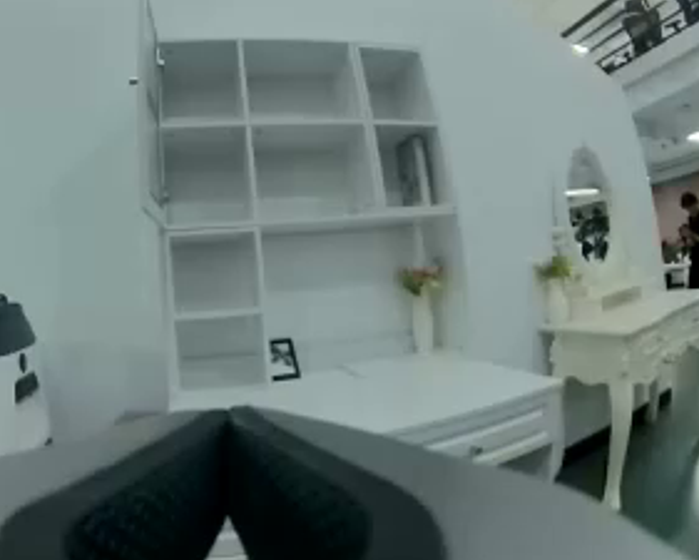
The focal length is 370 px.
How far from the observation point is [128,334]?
3.731 ft

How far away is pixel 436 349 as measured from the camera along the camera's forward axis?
1502 millimetres

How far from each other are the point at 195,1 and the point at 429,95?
3.398ft

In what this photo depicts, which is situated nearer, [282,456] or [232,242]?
[282,456]

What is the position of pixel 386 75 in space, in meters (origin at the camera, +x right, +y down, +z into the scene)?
(0.191, -0.820, 1.451)

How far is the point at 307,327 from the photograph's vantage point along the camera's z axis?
1379 mm

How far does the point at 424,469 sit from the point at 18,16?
76.73 inches

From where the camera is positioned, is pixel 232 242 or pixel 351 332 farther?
pixel 351 332

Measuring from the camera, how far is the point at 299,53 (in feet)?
3.974

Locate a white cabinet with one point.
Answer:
(289,212)

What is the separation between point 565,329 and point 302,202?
1.298 metres

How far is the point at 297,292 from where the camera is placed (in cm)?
136.6

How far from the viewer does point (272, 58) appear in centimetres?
120.2

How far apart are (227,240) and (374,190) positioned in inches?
20.19

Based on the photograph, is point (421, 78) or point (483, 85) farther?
point (483, 85)

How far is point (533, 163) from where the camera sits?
6.009ft

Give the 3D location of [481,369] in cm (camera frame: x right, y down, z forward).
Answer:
(42.0, 28.2, 123.7)

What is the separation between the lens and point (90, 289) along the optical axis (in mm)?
1084
